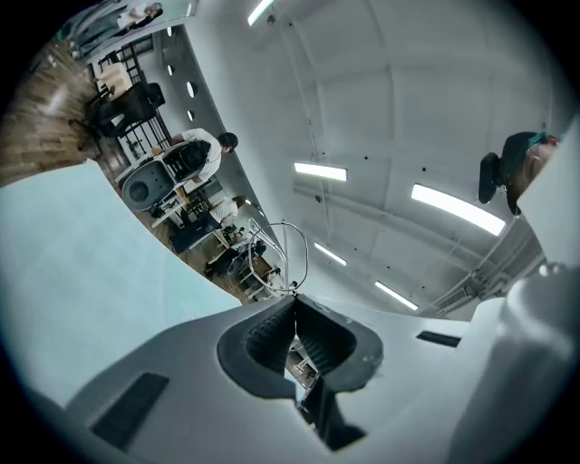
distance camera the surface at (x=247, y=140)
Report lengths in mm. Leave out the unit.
2945
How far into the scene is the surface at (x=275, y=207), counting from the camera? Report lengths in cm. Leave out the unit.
422.4
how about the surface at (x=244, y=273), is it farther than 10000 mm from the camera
No.
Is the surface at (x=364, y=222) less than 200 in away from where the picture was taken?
Yes.
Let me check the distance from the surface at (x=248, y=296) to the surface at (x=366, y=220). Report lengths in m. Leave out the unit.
4.000
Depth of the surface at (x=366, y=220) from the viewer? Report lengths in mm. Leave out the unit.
3013
